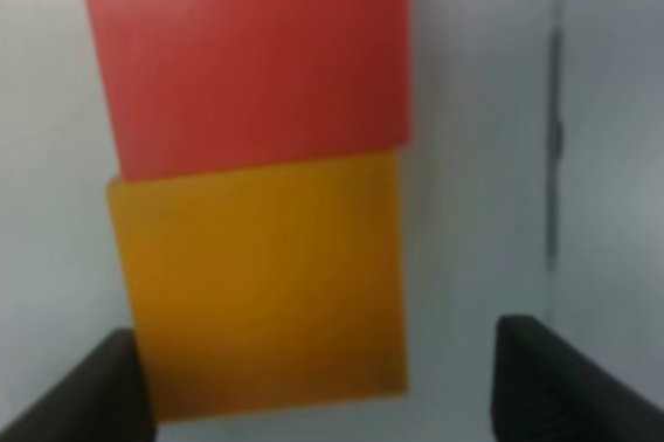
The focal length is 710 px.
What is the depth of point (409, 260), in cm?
14.3
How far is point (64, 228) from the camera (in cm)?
13.5
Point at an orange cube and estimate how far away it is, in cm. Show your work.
Position in the image: (267, 283)
Endpoints: (130, 301), (402, 274)
Span in pixels = √((402 - 130)² + (301 - 274)²) = 273 px
True span ≈ 3.8 cm
Depth = focal length × true span / span in pixels = 710 × 3.8 / 273 = 9.9 cm
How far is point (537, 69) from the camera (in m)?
0.131
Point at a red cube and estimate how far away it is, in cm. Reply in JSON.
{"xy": [243, 26], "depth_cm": 8.9}
